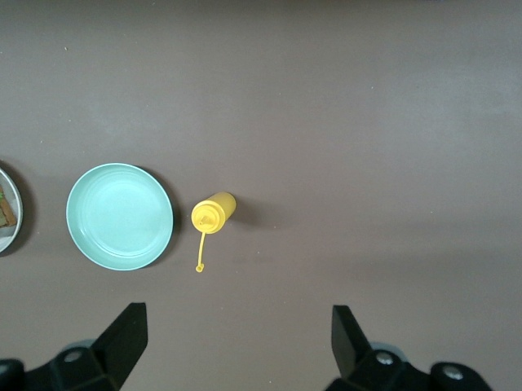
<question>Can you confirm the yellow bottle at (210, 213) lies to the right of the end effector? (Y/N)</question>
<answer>N</answer>
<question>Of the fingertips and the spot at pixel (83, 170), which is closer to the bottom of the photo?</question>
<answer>the fingertips</answer>
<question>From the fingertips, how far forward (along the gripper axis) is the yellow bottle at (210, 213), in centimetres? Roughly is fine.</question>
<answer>27 centimetres</answer>
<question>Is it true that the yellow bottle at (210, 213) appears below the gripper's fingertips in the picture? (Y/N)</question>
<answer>N</answer>
